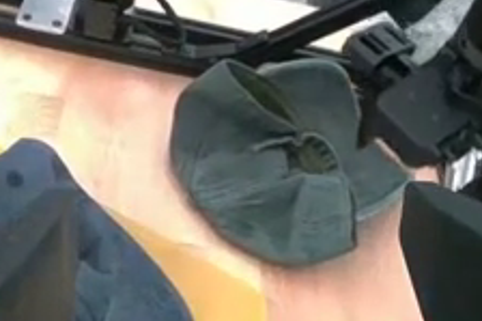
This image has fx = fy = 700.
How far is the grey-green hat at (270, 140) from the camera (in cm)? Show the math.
True span ≈ 19.2 cm
Opposite edges: (223, 63), (339, 254)
Span in the image = √((339 − 223)² + (254 − 63)²) = 223 px
Distance = focal length × true span / span in the image = 700 × 19.2 / 223 = 60.3 cm
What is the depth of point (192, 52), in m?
0.729
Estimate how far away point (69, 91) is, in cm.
67.5
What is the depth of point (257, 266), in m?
0.572
